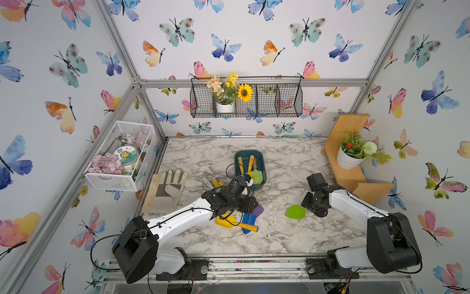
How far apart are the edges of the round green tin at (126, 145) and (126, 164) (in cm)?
7.5
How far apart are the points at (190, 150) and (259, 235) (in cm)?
66.0
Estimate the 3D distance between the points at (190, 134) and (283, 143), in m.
0.634
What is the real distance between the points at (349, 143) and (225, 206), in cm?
68.1
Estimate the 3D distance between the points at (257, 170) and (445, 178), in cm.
73.0
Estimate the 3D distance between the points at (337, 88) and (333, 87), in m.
0.026
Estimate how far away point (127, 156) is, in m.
0.662
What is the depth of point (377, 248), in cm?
43.9
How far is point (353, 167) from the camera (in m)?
0.974
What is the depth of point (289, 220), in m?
0.884
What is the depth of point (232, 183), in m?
0.630
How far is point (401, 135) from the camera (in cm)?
77.2
